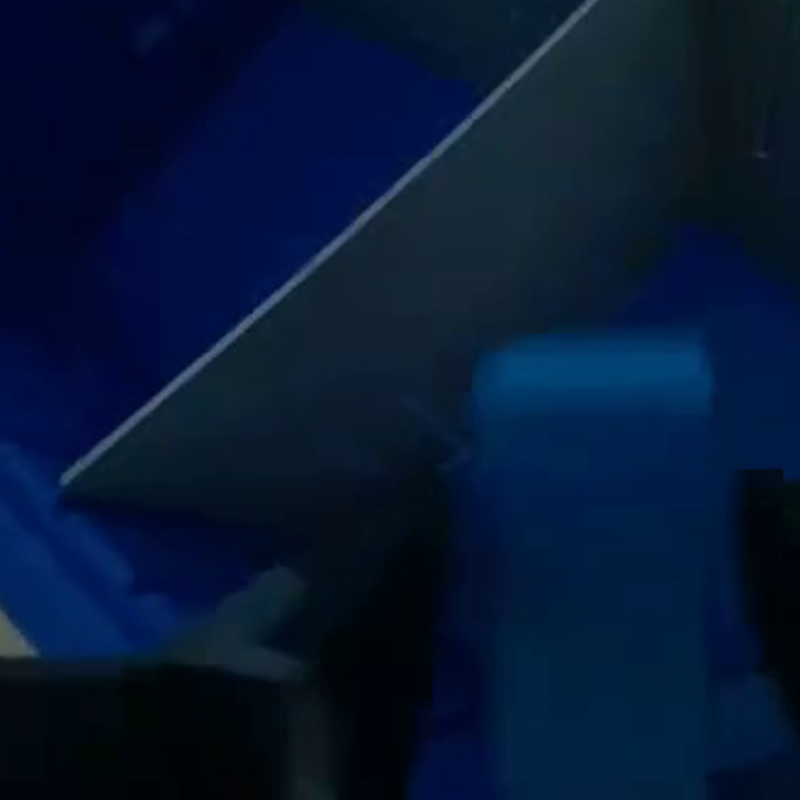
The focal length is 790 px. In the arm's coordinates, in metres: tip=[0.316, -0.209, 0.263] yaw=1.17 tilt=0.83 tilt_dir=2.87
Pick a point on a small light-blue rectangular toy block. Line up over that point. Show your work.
Small light-blue rectangular toy block: at (589, 509)
Spot straight below the gripper: (592, 499)
Offset right in the image ~ 0.000 m
Offset up in the image ~ -0.002 m
Image right, in the arm's axes = (cos(yaw), sin(yaw)) = (cos(1.17), sin(1.17)) = (0.390, 0.921)
Image up, in the arm's axes = (-sin(yaw), cos(yaw)) = (-0.921, 0.390)
Move = offset right * image right + offset up * image up = 0.000 * (0.390, 0.921) + (-0.002) * (-0.921, 0.390) = (0.002, -0.001) m
New position = tip + move = (0.316, -0.209) + (0.002, -0.001) = (0.318, -0.210) m
Distance to move = sqrt(0.002**2 + (-0.001)**2) = 0.002 m
Lined up before the move (within 0.02 m)? 0.002 < 0.02, so yes
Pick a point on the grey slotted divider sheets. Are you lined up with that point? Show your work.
Grey slotted divider sheets: at (465, 217)
Spot straight below the gripper: (592, 499)
Offset right in the image ~ -0.037 m
Offset up in the image ~ 0.111 m
Image right, in the arm's axes = (cos(yaw), sin(yaw)) = (cos(1.17), sin(1.17)) = (0.390, 0.921)
Image up, in the arm's axes = (-sin(yaw), cos(yaw)) = (-0.921, 0.390)
Move = offset right * image right + offset up * image up = -0.037 * (0.390, 0.921) + 0.111 * (-0.921, 0.390) = (-0.117, 0.009) m
New position = tip + move = (0.316, -0.209) + (-0.117, 0.009) = (0.199, -0.200) m
Distance to move = sqrt((-0.117)**2 + 0.009**2) = 0.117 m
Lined up (within 0.02 m)? 0.117 >= 0.02, so no
